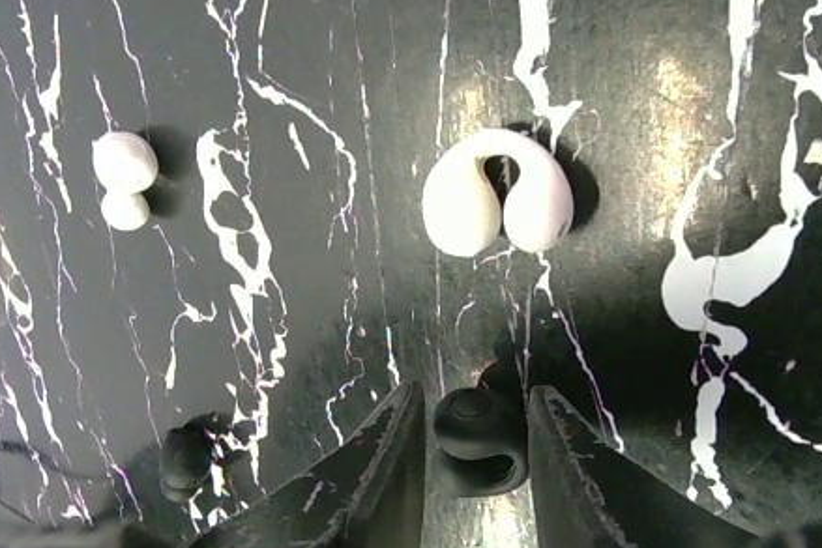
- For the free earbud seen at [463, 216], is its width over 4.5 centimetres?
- Nope
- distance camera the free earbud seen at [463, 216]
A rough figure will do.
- 13 centimetres
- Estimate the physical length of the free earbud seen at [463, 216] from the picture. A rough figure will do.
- 3 centimetres
